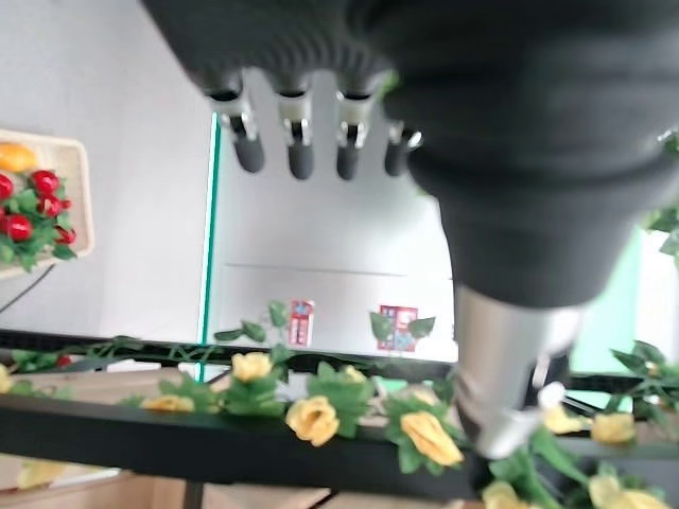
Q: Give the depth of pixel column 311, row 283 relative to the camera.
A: That's 158.1 cm.
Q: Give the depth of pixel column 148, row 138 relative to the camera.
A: That's 119.7 cm.
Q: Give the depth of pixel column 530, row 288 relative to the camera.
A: That's 7.2 cm.
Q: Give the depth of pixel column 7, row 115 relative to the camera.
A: That's 73.5 cm.
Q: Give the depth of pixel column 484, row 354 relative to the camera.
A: That's 8.9 cm.
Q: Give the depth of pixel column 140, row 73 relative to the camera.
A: That's 112.6 cm.
